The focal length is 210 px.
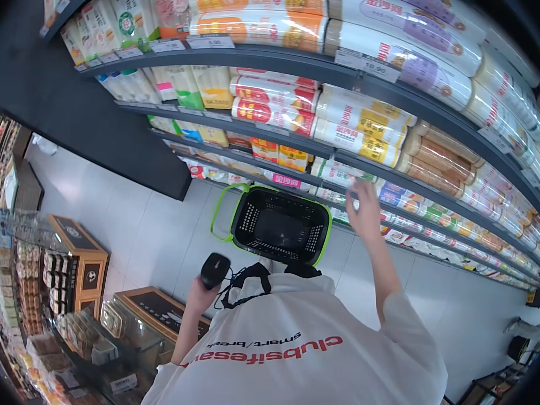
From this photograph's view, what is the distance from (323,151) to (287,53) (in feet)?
1.06

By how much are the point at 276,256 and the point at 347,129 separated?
83.5 cm

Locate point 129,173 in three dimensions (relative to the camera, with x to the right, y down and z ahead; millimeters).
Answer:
(-884, -180, 1072)

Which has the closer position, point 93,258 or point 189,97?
point 189,97

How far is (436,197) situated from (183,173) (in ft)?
5.20

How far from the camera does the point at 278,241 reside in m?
1.51

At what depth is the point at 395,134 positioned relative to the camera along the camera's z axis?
42.0cm

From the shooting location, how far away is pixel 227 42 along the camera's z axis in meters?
0.27

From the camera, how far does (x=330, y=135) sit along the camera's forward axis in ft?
1.64

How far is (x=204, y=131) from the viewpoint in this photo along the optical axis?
86.3cm

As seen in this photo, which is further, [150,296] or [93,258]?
[93,258]

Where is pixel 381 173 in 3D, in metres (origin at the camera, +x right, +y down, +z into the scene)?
(0.323, -0.084, 0.533)

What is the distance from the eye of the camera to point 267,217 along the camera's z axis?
1.49 meters

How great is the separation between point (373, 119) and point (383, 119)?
0.090 feet

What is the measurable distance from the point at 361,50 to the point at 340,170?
569 mm

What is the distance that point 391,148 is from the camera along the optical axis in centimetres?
45.8

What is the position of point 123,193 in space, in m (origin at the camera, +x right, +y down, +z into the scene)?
(-1.643, -0.091, 1.889)

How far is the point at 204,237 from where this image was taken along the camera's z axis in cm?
171.6

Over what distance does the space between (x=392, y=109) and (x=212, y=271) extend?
0.59 meters

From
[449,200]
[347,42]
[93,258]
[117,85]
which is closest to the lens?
[347,42]

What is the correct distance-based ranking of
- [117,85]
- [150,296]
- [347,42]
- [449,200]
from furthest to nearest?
[150,296] > [117,85] > [449,200] > [347,42]

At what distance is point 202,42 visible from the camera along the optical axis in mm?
282
